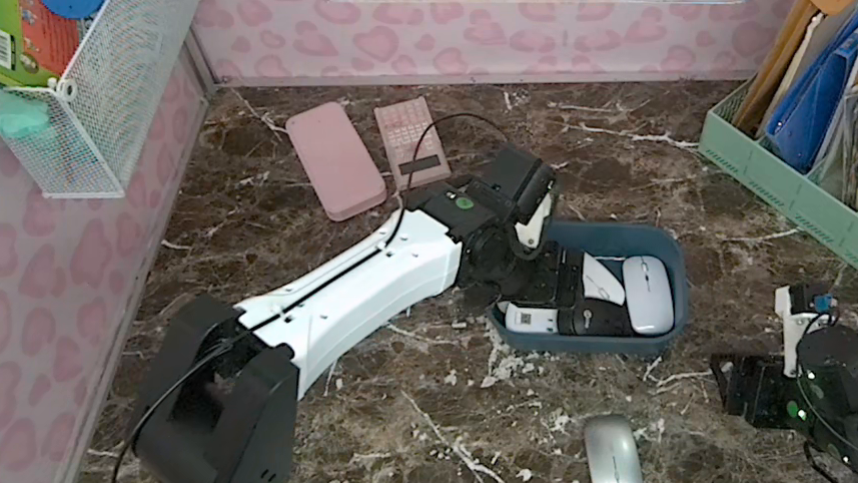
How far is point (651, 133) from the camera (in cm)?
115.9
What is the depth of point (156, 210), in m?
1.13
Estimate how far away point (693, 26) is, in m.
1.20
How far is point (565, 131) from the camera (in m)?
1.16
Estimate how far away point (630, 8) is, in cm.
117.8
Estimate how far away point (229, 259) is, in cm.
102.2
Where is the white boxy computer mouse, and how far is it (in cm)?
(519, 319), 90.6 cm
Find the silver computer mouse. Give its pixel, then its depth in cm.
(612, 452), 86.6 cm
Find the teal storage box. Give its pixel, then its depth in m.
(607, 239), 1.004 m
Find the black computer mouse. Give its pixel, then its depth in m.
(595, 319), 0.904 m
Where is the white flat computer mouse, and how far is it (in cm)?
(597, 283), 95.7 cm
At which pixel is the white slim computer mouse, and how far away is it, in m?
(650, 303), 0.952 m
